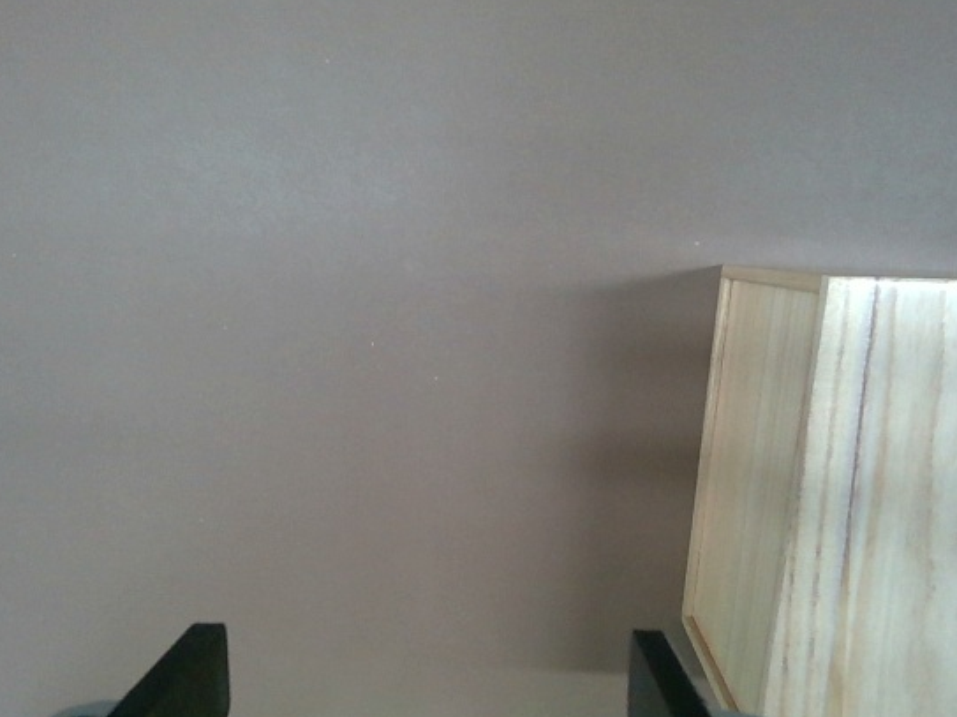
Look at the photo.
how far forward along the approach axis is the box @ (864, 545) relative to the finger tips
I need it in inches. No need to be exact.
Estimated 10 inches.

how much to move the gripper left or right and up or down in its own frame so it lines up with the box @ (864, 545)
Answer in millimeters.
In the gripper frame, pointing the fingers straight at the box @ (864, 545) calls for a shift of 257 millimeters to the right and 45 millimeters down.

